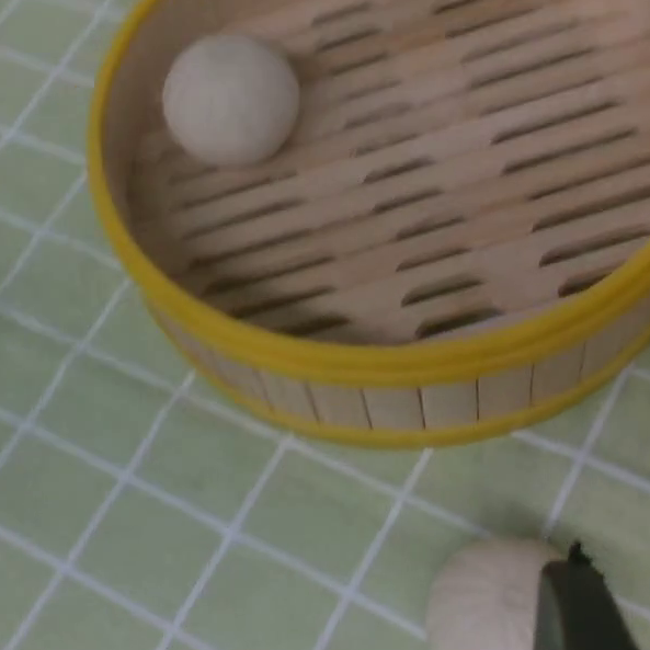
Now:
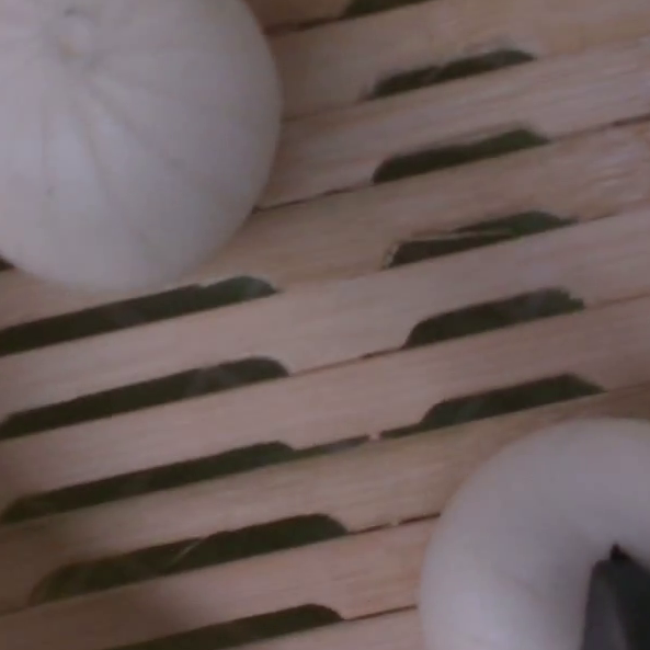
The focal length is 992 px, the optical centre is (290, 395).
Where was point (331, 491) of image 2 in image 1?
[331, 242]
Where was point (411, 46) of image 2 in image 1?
[361, 83]
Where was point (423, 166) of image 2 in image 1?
[368, 125]
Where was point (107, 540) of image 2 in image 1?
[231, 278]
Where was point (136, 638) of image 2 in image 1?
[244, 316]
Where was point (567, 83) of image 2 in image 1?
[427, 87]
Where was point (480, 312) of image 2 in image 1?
[394, 172]
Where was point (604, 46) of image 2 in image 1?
[442, 73]
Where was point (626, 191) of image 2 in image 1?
[454, 121]
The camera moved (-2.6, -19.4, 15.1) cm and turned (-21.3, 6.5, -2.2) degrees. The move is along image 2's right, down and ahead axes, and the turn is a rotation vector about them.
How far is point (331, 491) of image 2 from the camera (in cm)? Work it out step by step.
Match in image 1: (331, 242)
Lens distortion: small
Corrected for the turn = (331, 242) rotated by (21.3, -6.5, 2.2) degrees = (229, -180)
Disparity in y = -180 - 491 = -671 px
Pixels from centre = -180 - 395 = -575 px
Depth = (focal length * move down - pixels from centre * move ahead) / disparity = (992 * (-19.4) - (-575) * 15.1) / (-671) = (-19244.8 - (-8682.5)) / (-671) = -10562.3 / (-671) = 15.7 cm
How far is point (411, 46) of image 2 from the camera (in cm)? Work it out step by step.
Match in image 1: (361, 83)
Lens distortion: small
Corrected for the turn = (361, 83) rotated by (21.3, -6.5, 2.2) degrees = (273, -398)
Disparity in y = -398 - 46 = -444 px
Pixels from centre = -398 - 395 = -793 px
Depth = (focal length * move down - pixels from centre * move ahead) / disparity = (992 * (-19.4) - (-793) * 15.1) / (-444) = (-19244.8 - (-11974.3)) / (-444) = -7270.5 / (-444) = 16.4 cm
